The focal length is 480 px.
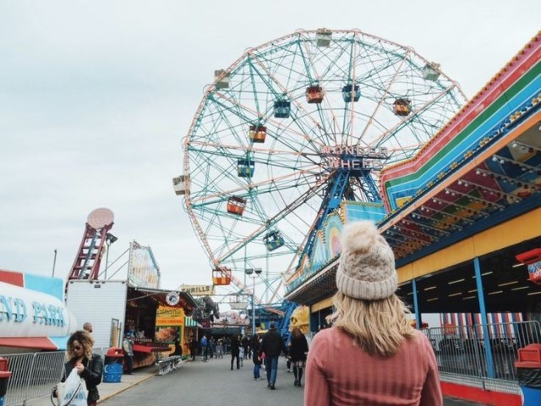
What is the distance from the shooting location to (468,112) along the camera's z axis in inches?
414

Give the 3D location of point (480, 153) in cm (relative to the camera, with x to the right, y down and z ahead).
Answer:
(324, -76, 734)

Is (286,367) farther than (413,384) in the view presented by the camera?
Yes

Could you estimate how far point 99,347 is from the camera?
17344mm

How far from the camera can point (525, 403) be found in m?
5.19

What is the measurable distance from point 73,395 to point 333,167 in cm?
2479

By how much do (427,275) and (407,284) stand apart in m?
3.68

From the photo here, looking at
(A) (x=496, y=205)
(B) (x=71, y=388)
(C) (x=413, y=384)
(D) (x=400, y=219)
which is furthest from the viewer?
(D) (x=400, y=219)

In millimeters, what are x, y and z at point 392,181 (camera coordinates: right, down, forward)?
(3586, -633, 13969)

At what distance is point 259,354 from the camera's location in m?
13.6

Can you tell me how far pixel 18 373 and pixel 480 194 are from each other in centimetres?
862

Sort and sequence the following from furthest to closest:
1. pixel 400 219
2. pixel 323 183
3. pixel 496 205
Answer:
pixel 323 183 → pixel 400 219 → pixel 496 205

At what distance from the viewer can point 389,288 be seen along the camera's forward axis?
1.89 m

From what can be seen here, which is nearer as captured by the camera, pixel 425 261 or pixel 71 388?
pixel 71 388

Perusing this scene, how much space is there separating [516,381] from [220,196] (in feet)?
73.4

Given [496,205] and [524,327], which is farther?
[496,205]

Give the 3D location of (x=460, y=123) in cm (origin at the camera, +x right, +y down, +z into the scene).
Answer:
(434, -183, 1088)

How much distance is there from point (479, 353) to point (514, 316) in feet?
70.8

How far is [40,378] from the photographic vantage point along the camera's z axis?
9273 mm

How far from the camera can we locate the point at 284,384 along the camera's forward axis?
527 inches

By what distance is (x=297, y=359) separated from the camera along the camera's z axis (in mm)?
12758

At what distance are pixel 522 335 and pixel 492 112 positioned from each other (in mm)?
4716

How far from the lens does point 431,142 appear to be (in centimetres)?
1214
